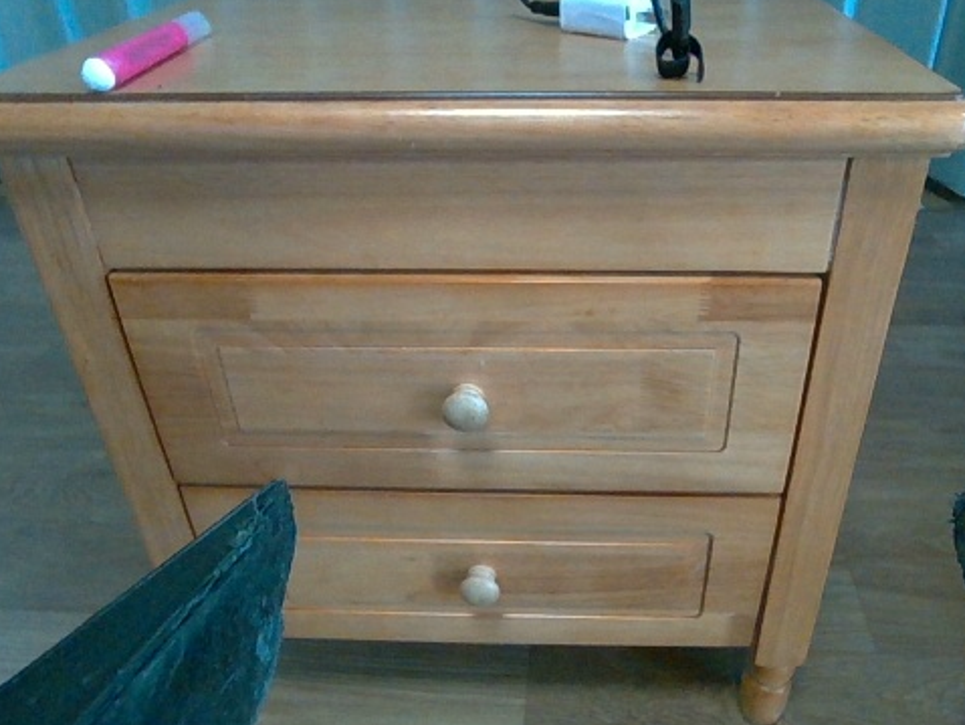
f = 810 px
After going 40 centimetres forward, am I still short of the round pale knob at x=467, y=408? Yes or no?

no

does the gripper need to shift right to line up with the round pale knob at x=467, y=408
Yes or no?

no

